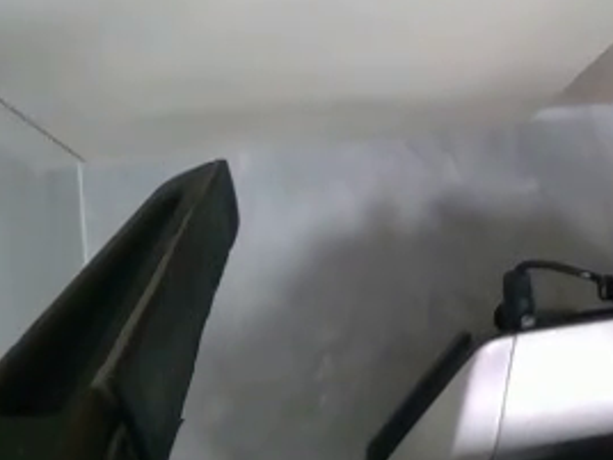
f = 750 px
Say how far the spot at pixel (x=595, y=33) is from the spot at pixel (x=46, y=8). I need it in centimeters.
Approximately 32.7 centimeters
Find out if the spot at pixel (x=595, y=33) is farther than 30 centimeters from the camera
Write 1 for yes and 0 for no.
1
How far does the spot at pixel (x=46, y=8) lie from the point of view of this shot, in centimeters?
Approximately 34.5 centimeters
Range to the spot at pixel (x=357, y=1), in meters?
Approximately 0.377 meters
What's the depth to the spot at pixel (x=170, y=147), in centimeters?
Approximately 61.6 centimeters
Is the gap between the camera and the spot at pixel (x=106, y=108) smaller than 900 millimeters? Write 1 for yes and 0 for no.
1
